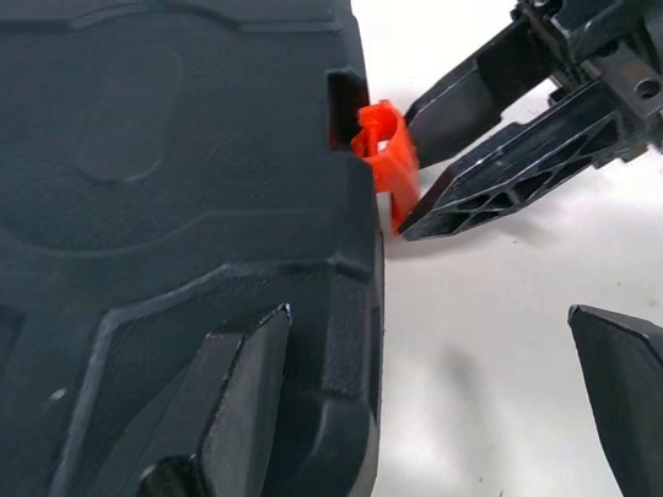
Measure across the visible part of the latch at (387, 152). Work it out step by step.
Real size ≈ 3.7 cm
Opposite edges: (364, 107), (416, 206)
Apparent size = sqrt((416 - 364)^2 + (206 - 107)^2) = 112 px
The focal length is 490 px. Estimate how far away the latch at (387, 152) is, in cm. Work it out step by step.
Distance = focal length * real size / apparent size = 490 * 3.7 / 112 = 16.2 cm
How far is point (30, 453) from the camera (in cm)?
8.6
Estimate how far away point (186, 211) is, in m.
0.119
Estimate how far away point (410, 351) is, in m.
0.164
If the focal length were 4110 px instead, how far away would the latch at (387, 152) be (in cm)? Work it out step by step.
Distance = focal length * real size / apparent size = 4110 * 3.7 / 112 = 135.8 cm
